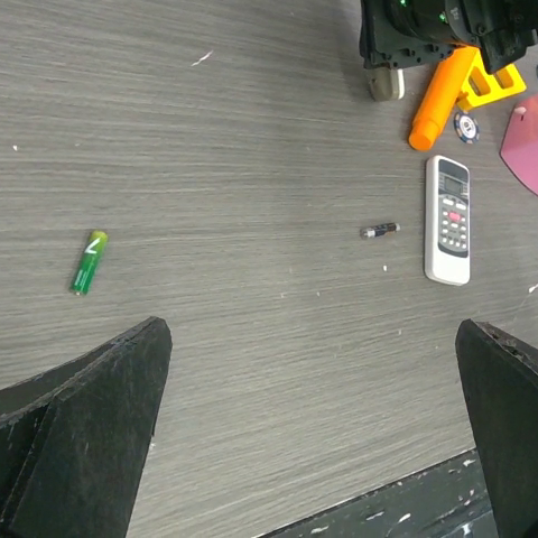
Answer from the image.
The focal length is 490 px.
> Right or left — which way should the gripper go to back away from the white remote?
Left
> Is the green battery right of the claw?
No
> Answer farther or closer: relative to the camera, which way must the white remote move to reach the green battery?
Closer
